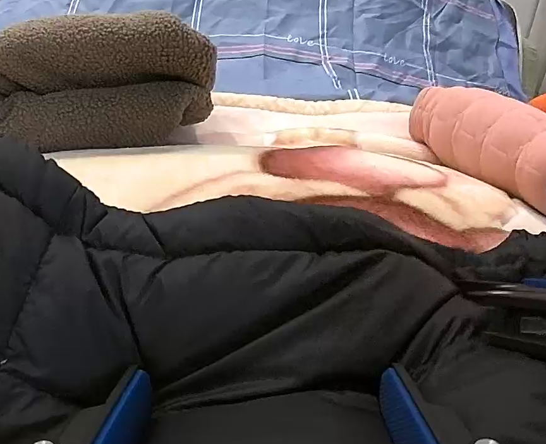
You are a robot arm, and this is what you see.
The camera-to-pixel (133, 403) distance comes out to 92mm.
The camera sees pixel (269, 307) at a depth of 116mm.
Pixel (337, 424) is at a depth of 97mm.
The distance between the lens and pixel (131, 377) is 97mm.
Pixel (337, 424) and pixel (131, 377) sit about 60mm from each other.
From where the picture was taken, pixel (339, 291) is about 125mm away.
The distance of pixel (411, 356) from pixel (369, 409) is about 24mm.
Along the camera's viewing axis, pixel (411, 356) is 120mm out.
